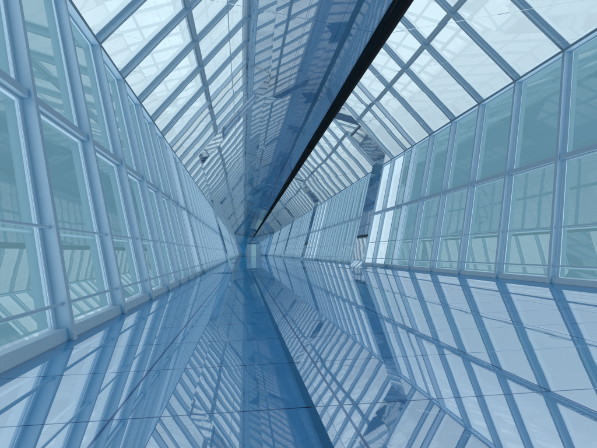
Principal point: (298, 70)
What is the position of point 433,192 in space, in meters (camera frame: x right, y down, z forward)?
(9.46, 8.59, 34.59)

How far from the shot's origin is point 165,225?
12132 millimetres

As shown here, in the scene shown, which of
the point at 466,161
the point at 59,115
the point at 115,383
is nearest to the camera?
the point at 115,383

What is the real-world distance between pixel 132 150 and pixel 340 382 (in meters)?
8.97

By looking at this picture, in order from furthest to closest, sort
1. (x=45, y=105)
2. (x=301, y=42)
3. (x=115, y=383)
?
(x=301, y=42)
(x=45, y=105)
(x=115, y=383)

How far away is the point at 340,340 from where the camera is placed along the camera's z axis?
383 cm

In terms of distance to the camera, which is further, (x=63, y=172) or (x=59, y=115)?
(x=63, y=172)

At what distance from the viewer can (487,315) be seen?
4958 millimetres

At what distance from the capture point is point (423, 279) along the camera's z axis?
10.7m

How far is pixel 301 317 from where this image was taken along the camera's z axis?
526 cm

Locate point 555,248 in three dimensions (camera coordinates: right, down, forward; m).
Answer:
(4.65, 3.23, 8.94)

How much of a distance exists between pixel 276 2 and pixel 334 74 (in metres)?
2.54

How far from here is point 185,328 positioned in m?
4.68

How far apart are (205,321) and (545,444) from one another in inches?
160

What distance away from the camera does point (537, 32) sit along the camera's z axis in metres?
8.74

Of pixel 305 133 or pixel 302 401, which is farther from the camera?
pixel 305 133

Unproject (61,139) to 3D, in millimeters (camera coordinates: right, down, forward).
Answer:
(-12534, 3649, 26106)

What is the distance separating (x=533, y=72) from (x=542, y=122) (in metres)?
29.8

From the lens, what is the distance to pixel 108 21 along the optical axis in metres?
8.31

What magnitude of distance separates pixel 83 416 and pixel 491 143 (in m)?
37.5

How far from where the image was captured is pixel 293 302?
6.78 metres

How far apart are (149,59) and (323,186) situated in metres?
19.9

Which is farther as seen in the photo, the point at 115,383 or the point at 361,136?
the point at 361,136
